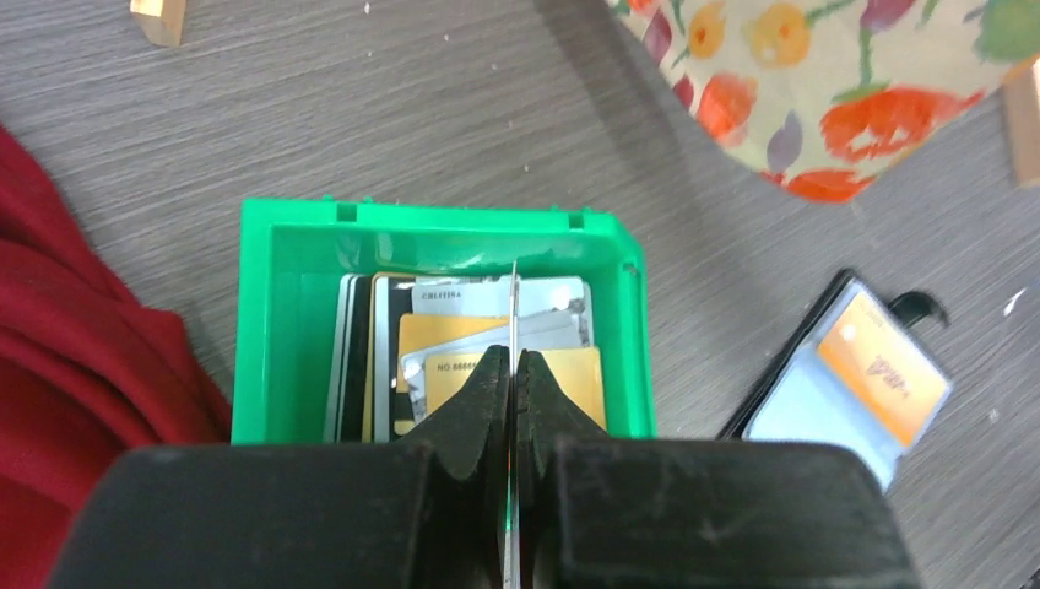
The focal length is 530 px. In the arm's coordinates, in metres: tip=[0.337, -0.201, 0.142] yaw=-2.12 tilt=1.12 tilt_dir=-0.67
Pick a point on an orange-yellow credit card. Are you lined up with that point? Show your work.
Orange-yellow credit card: pixel (876, 358)
Spot straight below the gripper: (452, 389)
Gap right in the picture ≈ 0.260 m
Gap up in the picture ≈ 0.021 m
Picture right, in the arm's axes = (cos(yaw), sin(yaw)) = (cos(-2.12), sin(-2.12)) = (-0.522, -0.853)
Picture up, in the arm's axes = (-sin(yaw), cos(yaw)) = (0.853, -0.522)
Move = gap right × picture right + gap up × picture up = 0.260 × (-0.522, -0.853) + 0.021 × (0.853, -0.522) = (-0.118, -0.233) m
Target = tip + move = (0.337, -0.201) + (-0.118, -0.233) = (0.219, -0.434) m
Distance to move = √((-0.118)² + (-0.233)²) = 0.261 m
Lined up (within 0.02 m)? 0.261 ≥ 0.02, so no
